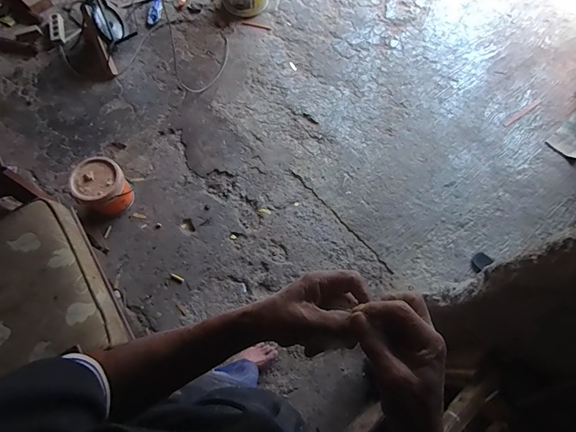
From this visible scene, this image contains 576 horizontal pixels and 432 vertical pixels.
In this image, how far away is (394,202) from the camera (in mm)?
1572

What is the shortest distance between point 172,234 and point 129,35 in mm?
1095

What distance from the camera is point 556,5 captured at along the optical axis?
6.633ft

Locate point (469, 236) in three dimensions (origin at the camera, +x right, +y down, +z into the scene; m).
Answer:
(0.795, 0.091, 1.535)

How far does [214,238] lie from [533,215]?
55.55 inches

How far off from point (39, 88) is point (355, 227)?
1.696 m

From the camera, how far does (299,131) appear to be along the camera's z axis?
170.4 centimetres

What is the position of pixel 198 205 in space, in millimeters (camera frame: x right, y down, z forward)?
(-399, -47, 1539)

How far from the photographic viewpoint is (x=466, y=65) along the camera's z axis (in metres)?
1.865

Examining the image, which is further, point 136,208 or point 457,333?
point 136,208

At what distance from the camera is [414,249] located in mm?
1502

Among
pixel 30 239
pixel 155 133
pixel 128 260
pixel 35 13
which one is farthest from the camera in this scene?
pixel 35 13

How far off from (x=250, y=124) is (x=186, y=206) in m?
0.511

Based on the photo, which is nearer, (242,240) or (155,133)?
(242,240)

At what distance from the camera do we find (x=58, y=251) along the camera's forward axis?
3.330 ft

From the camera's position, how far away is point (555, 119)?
68.51 inches

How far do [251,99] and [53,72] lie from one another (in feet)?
3.341

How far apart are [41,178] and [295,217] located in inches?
45.33

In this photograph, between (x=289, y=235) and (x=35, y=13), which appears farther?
(x=35, y=13)

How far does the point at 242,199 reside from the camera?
1560mm

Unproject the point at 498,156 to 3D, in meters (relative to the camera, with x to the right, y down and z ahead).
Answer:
(0.997, -0.281, 1.667)

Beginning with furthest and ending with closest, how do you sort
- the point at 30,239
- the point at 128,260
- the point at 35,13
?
the point at 35,13
the point at 128,260
the point at 30,239

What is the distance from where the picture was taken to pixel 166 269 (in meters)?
1.419
